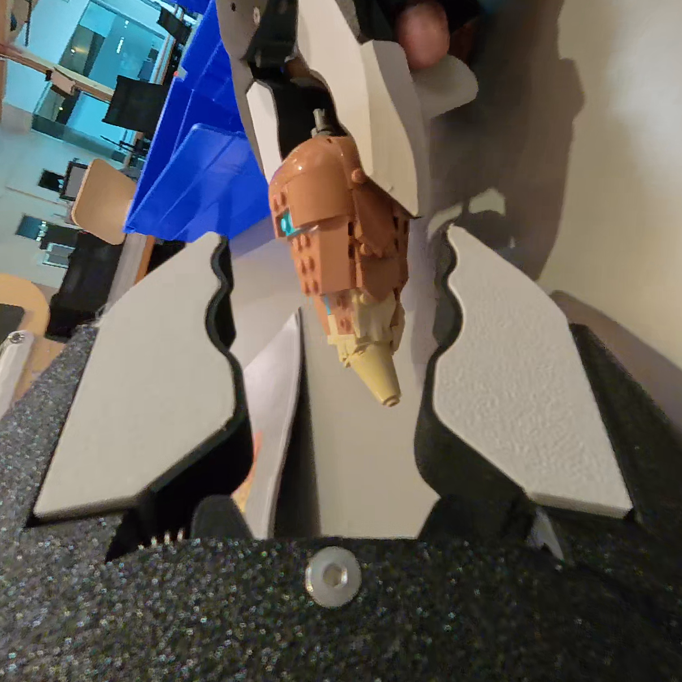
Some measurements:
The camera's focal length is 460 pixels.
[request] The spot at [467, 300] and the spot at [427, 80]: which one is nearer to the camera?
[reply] The spot at [467, 300], by the look of it.
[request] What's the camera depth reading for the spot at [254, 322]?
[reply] Approximately 14.9 in.
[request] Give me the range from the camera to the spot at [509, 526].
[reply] That's 2.8 in.
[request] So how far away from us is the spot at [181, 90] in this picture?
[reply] Roughly 20.1 in.
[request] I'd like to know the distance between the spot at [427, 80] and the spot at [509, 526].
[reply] ~5.7 in
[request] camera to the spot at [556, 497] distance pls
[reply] Maybe 2.6 in.
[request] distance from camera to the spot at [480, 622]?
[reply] It's about 2.0 in away.
